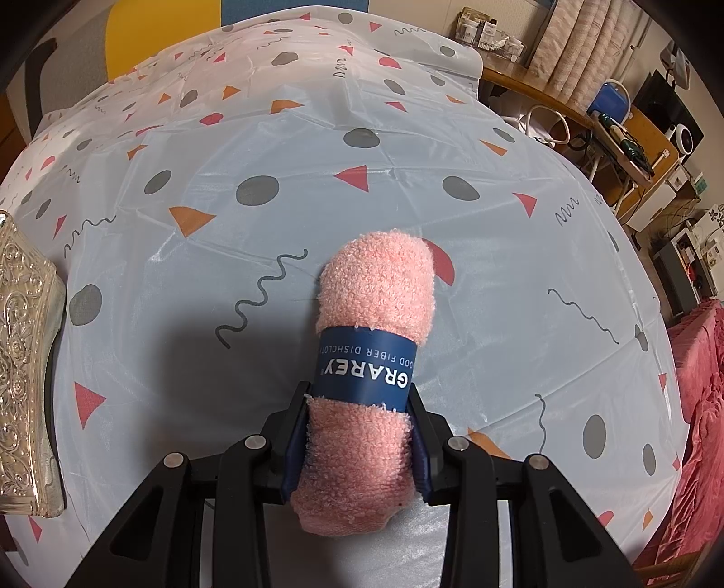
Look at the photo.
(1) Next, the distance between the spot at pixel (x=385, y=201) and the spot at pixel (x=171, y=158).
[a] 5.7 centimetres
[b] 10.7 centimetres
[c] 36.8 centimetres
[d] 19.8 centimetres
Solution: [d]
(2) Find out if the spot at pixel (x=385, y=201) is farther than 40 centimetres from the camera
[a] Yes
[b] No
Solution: [b]
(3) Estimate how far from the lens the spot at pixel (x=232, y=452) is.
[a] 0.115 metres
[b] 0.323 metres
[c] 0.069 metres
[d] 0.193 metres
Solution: [c]
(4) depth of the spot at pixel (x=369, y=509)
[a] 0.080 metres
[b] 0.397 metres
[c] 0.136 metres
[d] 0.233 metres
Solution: [a]
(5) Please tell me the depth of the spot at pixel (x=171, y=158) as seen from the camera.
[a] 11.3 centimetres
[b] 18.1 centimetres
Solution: [b]
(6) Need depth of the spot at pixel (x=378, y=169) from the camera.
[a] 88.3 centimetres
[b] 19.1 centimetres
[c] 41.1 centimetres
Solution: [b]
